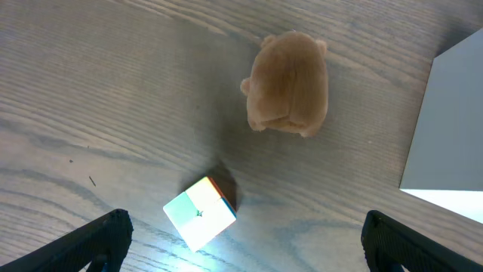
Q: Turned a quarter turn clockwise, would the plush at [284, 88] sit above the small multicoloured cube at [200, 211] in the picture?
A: No.
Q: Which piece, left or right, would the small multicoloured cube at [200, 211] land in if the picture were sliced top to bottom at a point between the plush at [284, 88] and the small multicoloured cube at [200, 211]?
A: Left.
